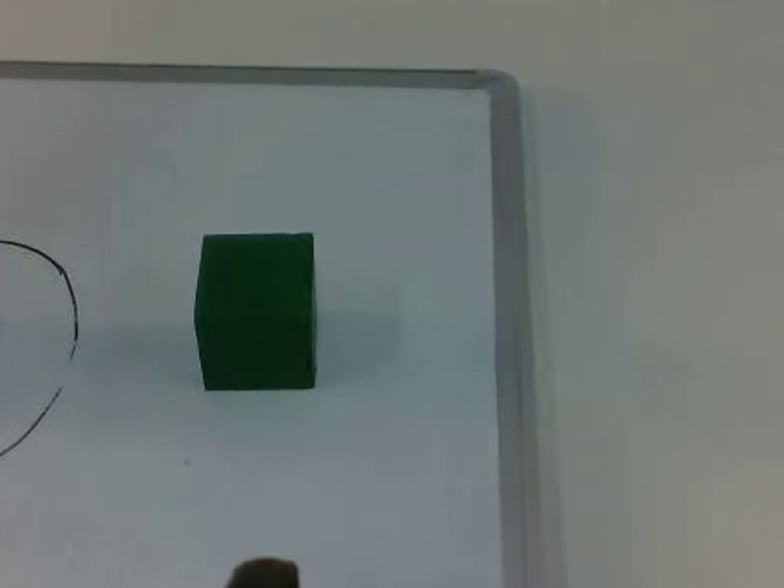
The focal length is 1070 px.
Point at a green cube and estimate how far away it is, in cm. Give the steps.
Pixel: (254, 298)
Endpoints: (254, 235), (254, 389)
Apparent span = 389 - 235 = 154 px
True span ≈ 6.7 cm
Depth = focal length × true span / apparent span = 1070 × 6.7 / 154 = 46.6 cm
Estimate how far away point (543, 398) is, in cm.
46.6
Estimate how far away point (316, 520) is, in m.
0.426
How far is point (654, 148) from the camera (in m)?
0.575
